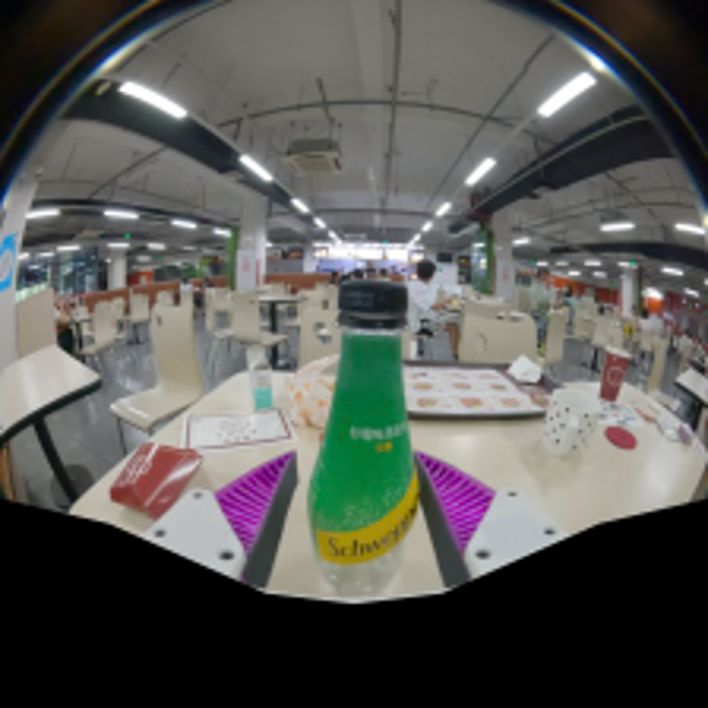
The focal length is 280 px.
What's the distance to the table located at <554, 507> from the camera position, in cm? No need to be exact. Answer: 20 centimetres
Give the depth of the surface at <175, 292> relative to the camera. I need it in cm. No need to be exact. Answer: 582 centimetres
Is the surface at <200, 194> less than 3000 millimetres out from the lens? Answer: No
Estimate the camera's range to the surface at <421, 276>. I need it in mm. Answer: 2524 millimetres
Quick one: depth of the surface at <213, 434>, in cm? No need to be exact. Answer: 35 centimetres
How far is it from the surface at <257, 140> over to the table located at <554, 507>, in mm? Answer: 5311 millimetres
